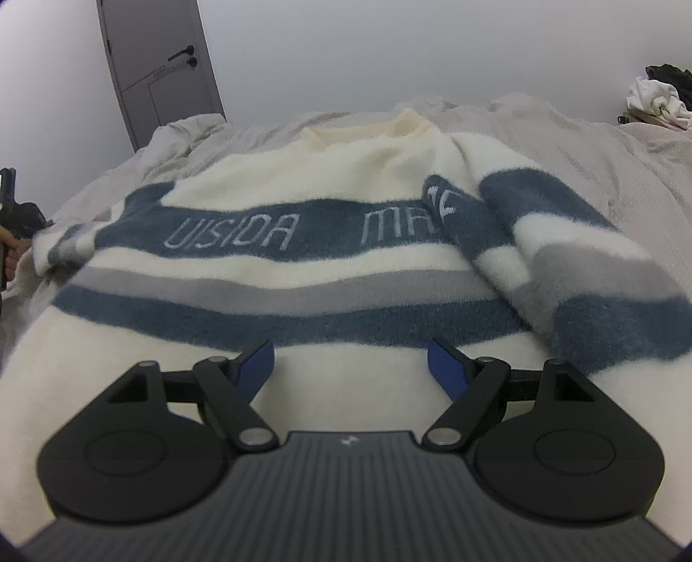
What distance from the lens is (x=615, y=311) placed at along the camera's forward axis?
0.326 feet

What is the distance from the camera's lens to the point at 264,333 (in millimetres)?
182

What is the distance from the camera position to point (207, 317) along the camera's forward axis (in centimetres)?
19.4

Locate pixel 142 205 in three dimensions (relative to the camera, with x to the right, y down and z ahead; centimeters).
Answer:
(-26.7, -8.2, 34.4)

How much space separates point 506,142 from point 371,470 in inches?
16.96

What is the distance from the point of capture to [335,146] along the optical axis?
0.381 metres

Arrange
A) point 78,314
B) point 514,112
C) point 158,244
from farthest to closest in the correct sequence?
point 514,112, point 158,244, point 78,314

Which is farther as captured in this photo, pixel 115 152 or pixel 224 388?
pixel 115 152

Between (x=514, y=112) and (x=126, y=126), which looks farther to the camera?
(x=126, y=126)

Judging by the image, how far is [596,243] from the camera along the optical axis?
0.444 ft

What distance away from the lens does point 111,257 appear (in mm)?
243

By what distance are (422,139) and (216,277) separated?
266 millimetres

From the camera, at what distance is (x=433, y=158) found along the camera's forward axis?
0.960ft

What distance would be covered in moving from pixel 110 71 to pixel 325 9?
1.414 m

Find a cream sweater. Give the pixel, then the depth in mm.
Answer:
(346, 173), 323 mm

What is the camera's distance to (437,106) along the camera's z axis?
505 mm

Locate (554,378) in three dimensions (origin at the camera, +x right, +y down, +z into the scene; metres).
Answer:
(0.056, 0.030, 0.073)

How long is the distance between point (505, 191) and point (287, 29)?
1.121 meters

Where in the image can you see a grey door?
[160,74]
